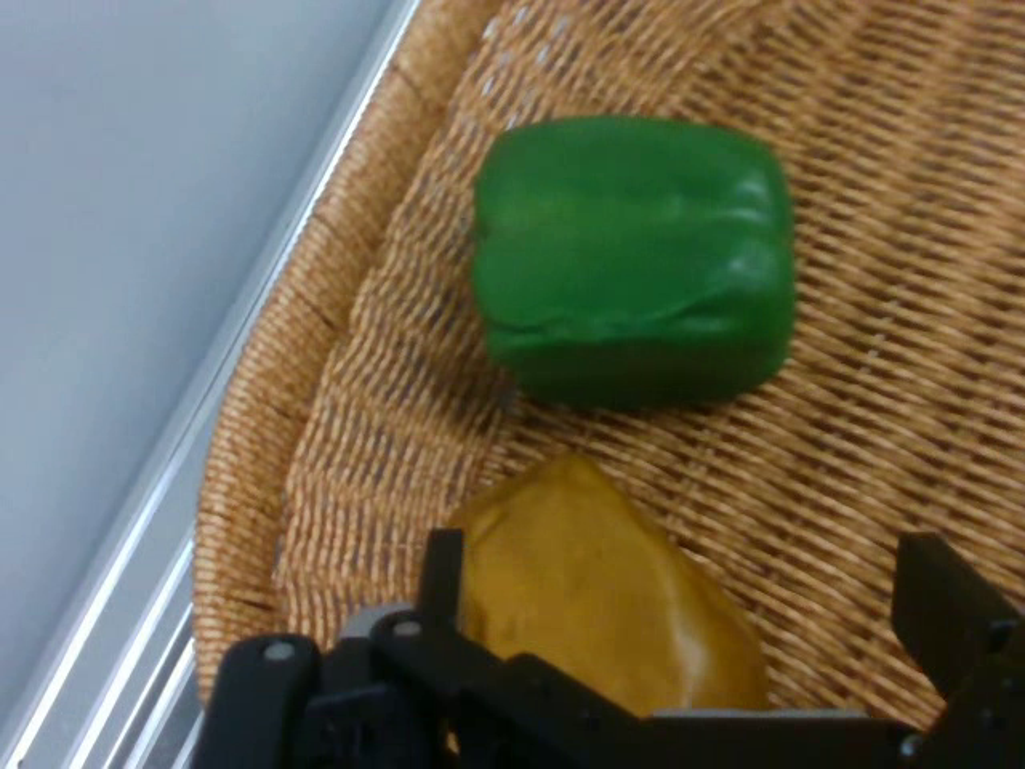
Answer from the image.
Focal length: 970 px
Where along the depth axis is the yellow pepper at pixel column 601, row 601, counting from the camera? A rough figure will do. Roughly 22 cm.
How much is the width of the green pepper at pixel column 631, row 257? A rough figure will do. Roughly 8 cm.
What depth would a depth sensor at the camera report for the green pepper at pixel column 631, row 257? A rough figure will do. Approximately 23 cm.
